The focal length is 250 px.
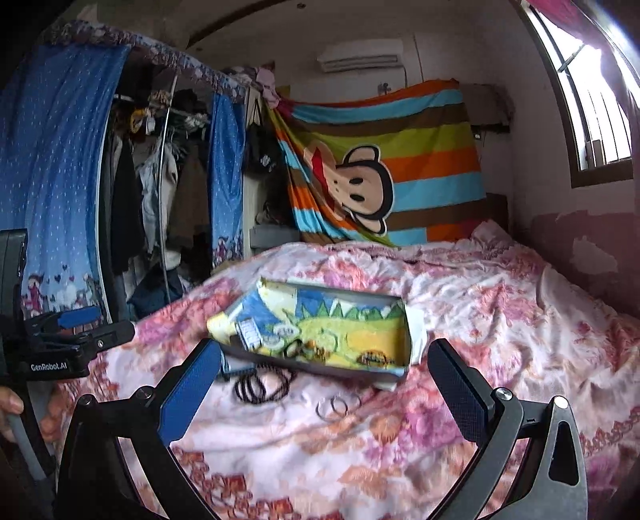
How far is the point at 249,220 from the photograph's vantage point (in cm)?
166.5

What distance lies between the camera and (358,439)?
0.22 m

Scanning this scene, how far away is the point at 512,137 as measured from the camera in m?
1.30

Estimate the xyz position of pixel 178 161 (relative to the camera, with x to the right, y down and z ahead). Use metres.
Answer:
(-0.748, -0.569, 1.034)

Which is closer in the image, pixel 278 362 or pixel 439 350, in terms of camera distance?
pixel 439 350

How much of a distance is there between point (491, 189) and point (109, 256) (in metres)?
2.40

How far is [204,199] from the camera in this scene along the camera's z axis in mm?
1179

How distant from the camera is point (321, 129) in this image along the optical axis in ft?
5.33

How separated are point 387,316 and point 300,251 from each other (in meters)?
0.56

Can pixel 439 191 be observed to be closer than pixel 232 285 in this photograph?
No

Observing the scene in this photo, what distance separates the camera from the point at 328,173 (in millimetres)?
1709

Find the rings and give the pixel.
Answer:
(338, 404)

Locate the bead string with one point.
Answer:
(260, 386)

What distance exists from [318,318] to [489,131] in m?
2.08

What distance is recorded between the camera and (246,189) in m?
1.58

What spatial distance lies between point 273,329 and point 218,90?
4.867ft

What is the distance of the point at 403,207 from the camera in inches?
65.68

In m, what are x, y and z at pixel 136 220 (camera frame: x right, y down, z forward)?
(-0.817, -0.219, 0.843)

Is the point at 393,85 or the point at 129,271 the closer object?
the point at 129,271

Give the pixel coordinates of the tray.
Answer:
(405, 320)
